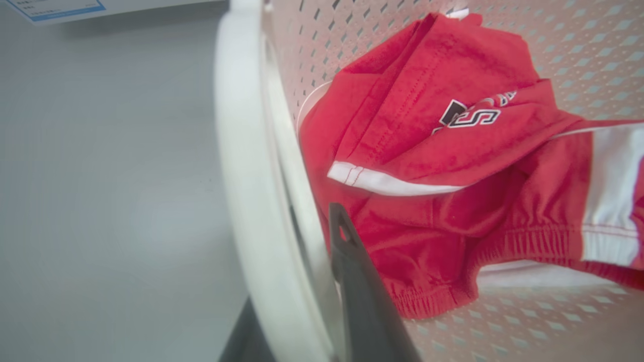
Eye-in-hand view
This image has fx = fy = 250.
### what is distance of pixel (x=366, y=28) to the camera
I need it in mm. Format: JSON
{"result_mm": 169}

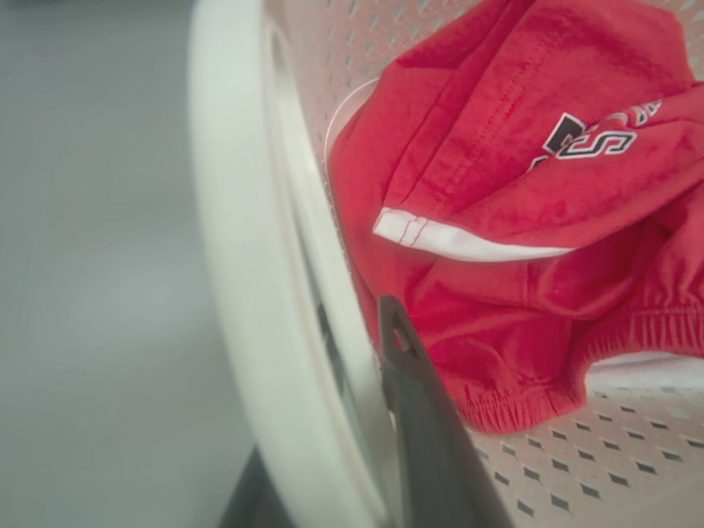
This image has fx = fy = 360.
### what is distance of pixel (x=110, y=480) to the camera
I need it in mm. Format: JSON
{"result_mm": 202}

